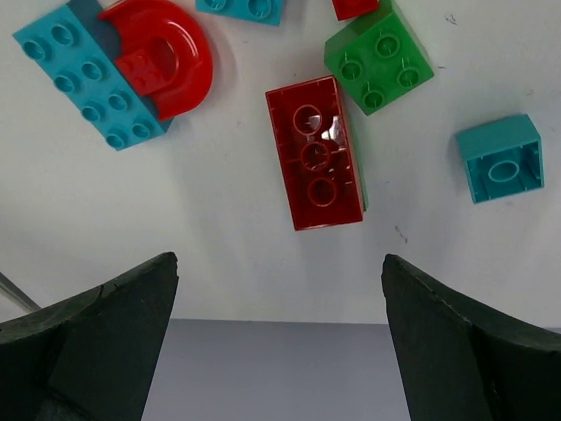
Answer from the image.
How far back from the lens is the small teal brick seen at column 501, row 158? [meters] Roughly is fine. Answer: 0.17 meters.
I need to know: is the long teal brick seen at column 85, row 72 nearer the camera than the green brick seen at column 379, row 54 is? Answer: No.
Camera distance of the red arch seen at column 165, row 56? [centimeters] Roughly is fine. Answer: 17 centimeters.
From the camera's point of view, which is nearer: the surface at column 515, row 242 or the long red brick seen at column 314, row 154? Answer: The long red brick seen at column 314, row 154.
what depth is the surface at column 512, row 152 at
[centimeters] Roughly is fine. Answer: 17 centimeters.
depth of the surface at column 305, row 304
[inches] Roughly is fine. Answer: 13 inches.
